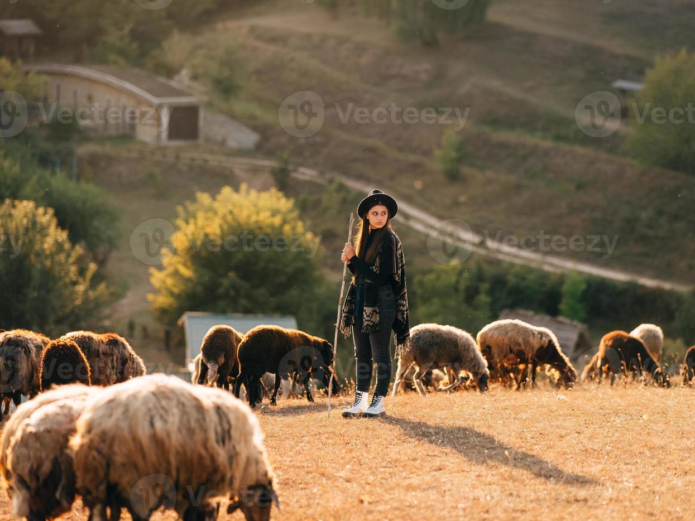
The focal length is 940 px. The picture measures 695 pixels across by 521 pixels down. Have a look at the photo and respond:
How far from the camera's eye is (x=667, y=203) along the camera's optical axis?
64884 mm

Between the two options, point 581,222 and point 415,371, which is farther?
point 581,222

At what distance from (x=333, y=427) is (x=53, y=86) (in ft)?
230

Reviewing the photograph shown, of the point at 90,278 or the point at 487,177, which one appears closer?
the point at 90,278

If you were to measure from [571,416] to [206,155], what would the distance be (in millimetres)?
60255

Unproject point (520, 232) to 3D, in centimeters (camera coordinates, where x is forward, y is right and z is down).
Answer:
(6301, 1162, -186)

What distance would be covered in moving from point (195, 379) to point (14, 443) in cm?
874

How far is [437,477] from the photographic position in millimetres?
9253

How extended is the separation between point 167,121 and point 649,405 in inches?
2436

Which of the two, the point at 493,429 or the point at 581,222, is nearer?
the point at 493,429

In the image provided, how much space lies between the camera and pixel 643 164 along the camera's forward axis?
69.4m

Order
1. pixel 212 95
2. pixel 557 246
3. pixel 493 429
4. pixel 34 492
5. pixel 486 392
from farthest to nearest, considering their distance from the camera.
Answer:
pixel 212 95, pixel 557 246, pixel 486 392, pixel 493 429, pixel 34 492

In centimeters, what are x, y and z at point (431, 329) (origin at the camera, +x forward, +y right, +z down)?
(1594, 142, 118)

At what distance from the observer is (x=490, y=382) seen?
1737cm

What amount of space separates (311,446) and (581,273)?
48.3m

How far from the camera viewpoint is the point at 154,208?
61884mm

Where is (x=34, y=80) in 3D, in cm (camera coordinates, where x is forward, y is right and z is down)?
(7115, -2387, -1372)

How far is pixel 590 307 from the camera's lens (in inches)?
2108

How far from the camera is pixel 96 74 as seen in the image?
7312cm

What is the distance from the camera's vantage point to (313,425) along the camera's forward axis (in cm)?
1182

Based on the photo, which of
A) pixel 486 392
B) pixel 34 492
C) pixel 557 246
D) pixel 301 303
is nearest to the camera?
pixel 34 492

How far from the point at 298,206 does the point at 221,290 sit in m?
16.4

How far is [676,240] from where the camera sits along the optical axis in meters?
60.6
